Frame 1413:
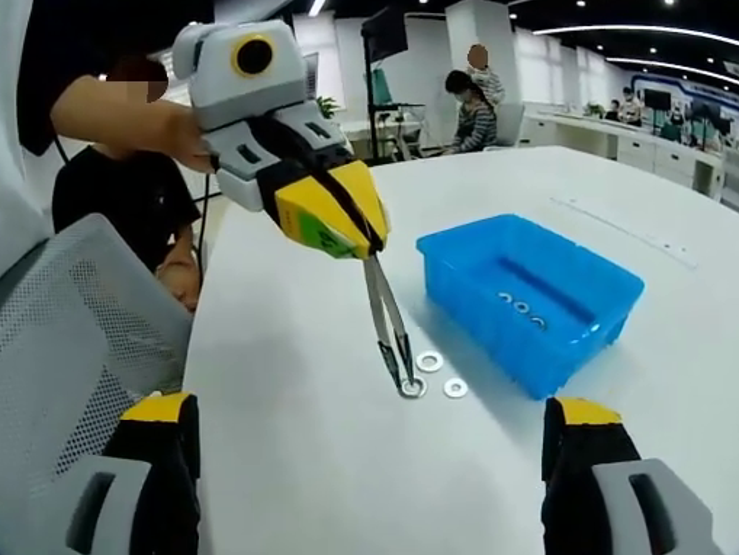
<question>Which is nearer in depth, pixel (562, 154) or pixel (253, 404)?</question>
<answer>pixel (253, 404)</answer>
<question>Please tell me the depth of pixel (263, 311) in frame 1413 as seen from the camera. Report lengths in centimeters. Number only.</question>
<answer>28.8</answer>
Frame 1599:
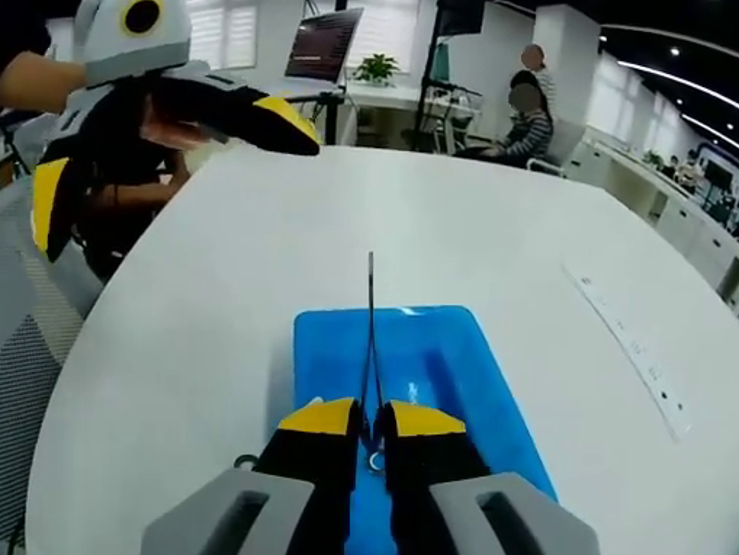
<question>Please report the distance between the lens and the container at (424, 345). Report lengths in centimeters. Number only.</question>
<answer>22.7</answer>
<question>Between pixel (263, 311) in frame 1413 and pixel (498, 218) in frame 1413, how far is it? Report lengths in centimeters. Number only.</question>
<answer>25.3</answer>
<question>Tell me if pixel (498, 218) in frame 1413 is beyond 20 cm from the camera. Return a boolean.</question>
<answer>true</answer>
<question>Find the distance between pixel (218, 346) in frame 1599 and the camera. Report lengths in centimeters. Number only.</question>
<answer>22.2</answer>
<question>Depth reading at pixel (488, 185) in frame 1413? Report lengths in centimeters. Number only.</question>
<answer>56.3</answer>
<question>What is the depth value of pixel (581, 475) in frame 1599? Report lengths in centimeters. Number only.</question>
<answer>15.4</answer>
